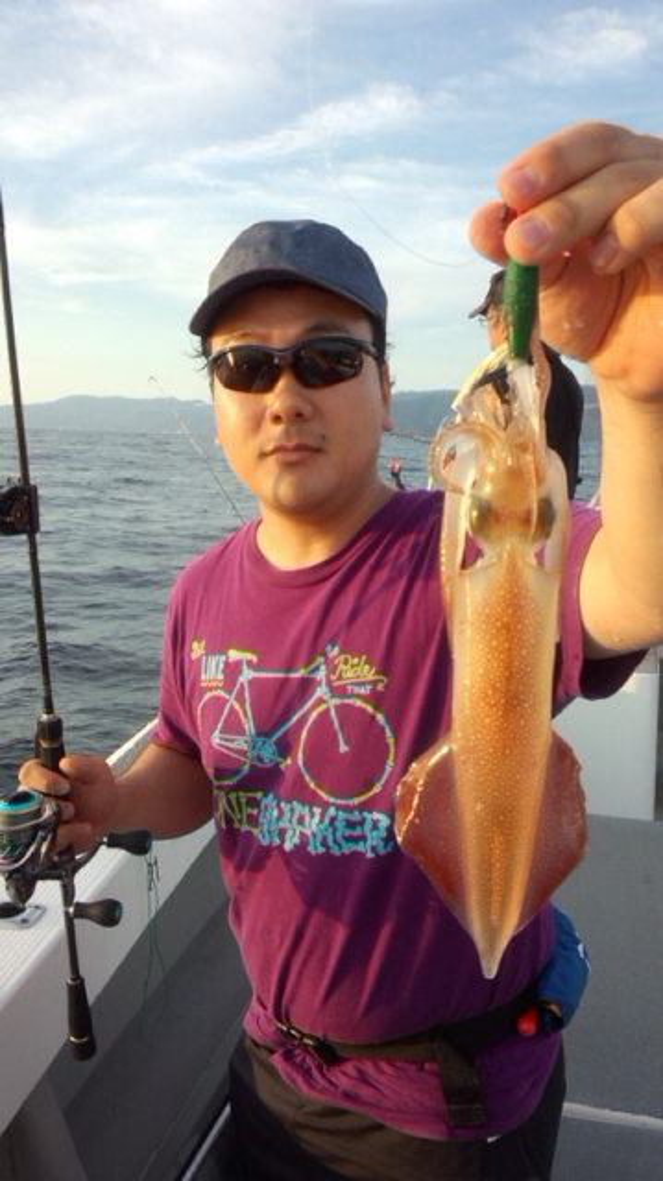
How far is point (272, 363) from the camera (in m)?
0.75
